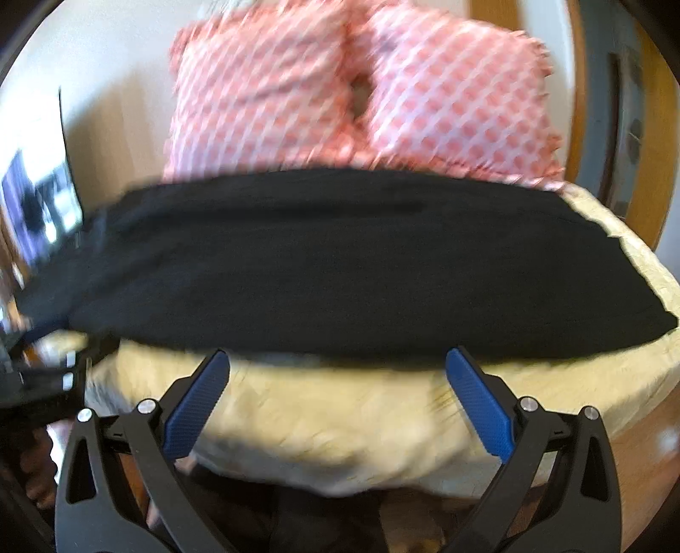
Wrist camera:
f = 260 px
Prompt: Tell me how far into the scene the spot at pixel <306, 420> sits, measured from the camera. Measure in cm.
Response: The camera is 11.1 centimetres from the spot at pixel <306, 420>.

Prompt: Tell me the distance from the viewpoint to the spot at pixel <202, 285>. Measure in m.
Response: Close to 0.161 metres.

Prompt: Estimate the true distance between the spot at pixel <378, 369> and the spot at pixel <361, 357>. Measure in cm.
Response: Straight line: 1.3 centimetres.

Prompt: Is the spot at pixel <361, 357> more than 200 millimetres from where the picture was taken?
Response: nope

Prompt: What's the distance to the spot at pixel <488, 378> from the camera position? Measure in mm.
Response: Depth: 81 millimetres.

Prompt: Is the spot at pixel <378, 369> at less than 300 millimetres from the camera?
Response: yep

